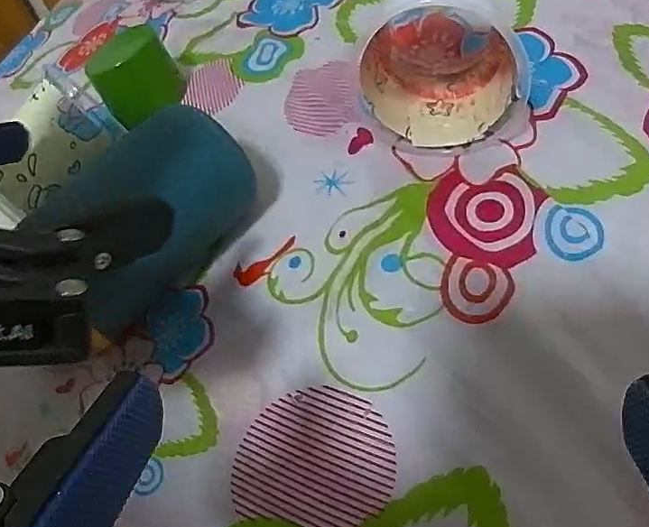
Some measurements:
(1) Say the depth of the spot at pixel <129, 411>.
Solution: 3.8 inches
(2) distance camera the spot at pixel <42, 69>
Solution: 16.6 inches
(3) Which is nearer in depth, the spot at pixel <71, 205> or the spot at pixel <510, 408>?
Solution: the spot at pixel <510, 408>
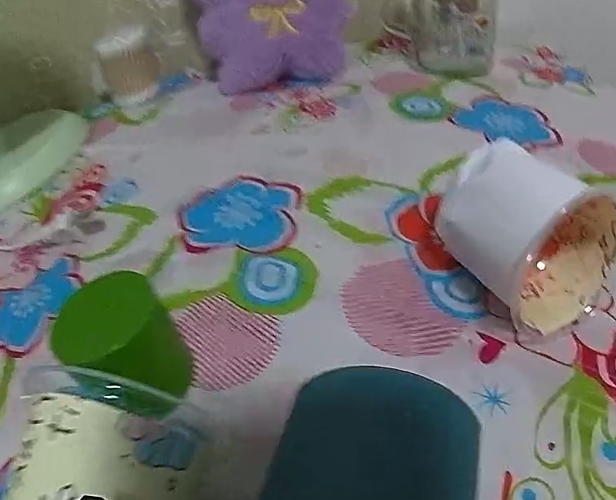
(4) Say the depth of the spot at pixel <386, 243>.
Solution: 10.4 inches
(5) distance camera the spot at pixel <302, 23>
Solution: 16.1 inches
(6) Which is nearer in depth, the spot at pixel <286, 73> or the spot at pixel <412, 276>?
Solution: the spot at pixel <412, 276>
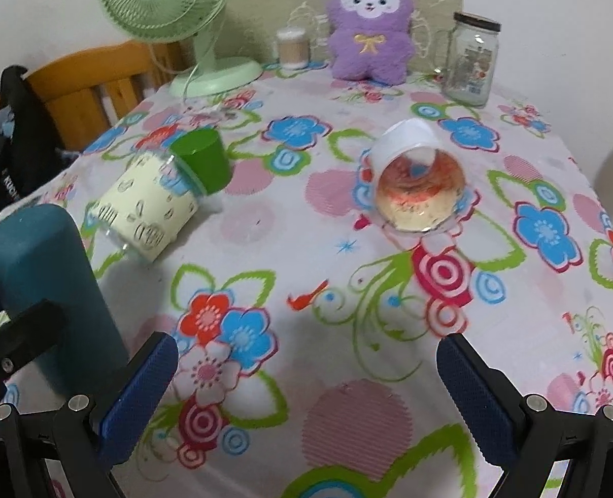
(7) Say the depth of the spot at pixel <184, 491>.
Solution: 4.7 inches
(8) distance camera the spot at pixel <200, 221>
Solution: 9.8 inches
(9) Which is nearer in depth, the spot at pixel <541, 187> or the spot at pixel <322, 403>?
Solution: the spot at pixel <322, 403>
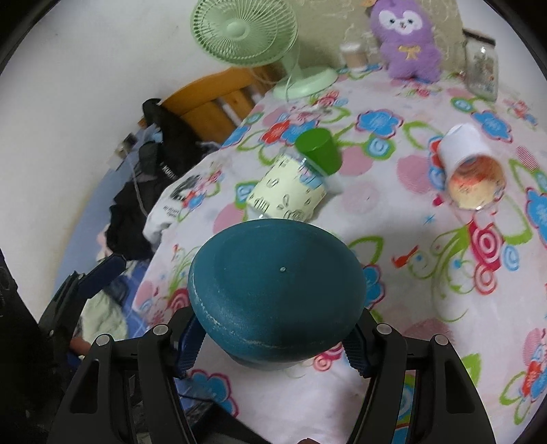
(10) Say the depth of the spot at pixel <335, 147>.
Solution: 9.2 inches
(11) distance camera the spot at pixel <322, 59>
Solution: 16.2 inches
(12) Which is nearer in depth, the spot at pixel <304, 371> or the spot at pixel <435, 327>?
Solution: the spot at pixel <435, 327>
